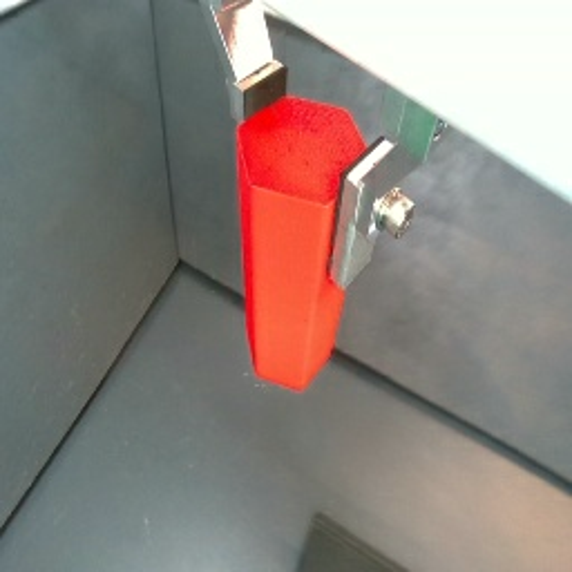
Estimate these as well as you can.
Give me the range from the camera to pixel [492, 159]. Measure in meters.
Somewhere near 0.30 meters.
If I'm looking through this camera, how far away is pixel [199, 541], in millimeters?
Roughly 266 millimeters from the viewpoint.
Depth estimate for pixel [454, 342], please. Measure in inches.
12 inches, roughly.
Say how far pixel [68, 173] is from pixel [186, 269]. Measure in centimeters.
13 centimeters or so.
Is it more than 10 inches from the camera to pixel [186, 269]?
Yes
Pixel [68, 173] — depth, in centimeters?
Looks like 30 centimeters.
